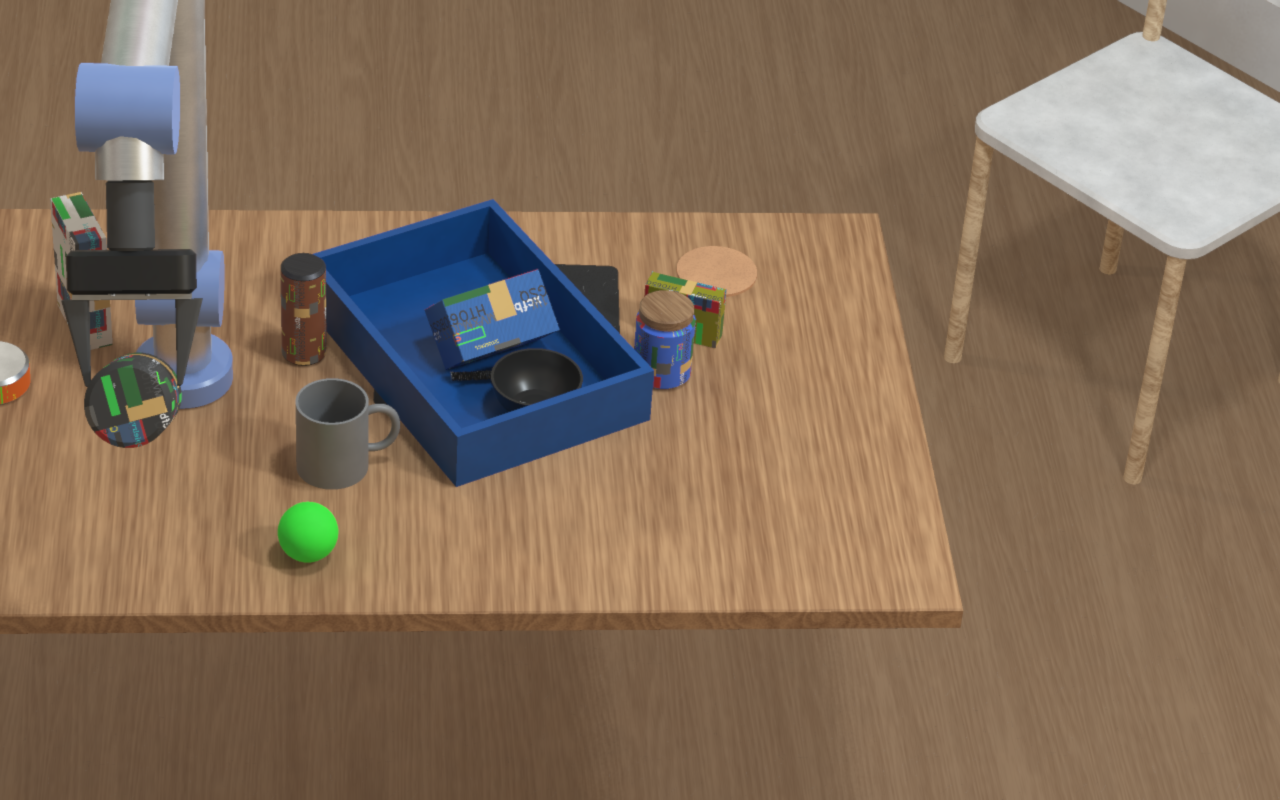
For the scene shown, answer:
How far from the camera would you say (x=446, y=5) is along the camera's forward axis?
590.8 centimetres

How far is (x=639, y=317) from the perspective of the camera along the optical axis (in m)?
3.81

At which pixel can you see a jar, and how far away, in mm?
[132, 400], 3158 mm

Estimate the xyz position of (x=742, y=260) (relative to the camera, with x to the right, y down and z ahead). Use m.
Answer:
(0.128, -0.174, 4.044)

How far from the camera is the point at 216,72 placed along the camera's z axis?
18.690ft

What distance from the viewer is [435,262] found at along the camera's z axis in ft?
13.09

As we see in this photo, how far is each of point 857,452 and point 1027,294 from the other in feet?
5.31

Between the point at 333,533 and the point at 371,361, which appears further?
the point at 371,361

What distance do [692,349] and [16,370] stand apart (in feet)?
2.59

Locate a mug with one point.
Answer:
[336,433]

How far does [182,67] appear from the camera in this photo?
353.9 cm

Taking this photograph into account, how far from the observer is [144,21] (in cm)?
322.8

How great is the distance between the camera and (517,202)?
544.6 cm

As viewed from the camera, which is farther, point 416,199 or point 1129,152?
point 416,199

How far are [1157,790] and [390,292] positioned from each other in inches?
52.04

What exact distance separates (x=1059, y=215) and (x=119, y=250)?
2623mm

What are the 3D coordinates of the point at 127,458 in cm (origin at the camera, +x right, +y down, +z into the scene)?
(-58.5, 6.7, 369.1)

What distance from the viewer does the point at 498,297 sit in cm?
381.9

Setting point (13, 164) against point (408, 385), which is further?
point (13, 164)
